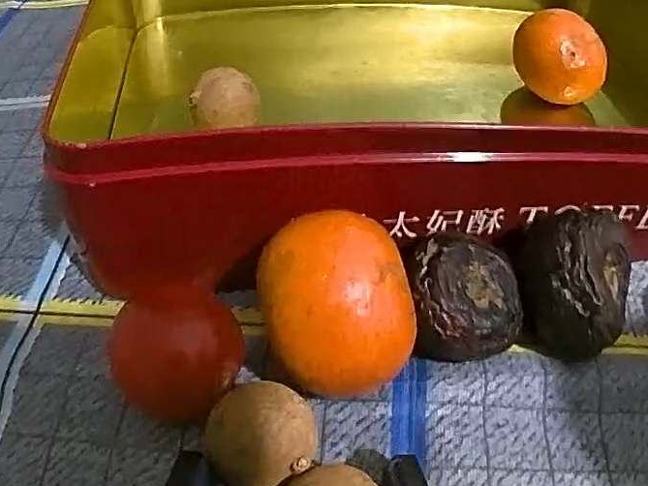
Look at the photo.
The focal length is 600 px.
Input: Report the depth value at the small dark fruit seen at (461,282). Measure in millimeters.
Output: ~135 mm
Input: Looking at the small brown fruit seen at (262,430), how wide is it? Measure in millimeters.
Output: ~23 mm
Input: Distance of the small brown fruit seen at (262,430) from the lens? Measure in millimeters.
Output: ~112 mm
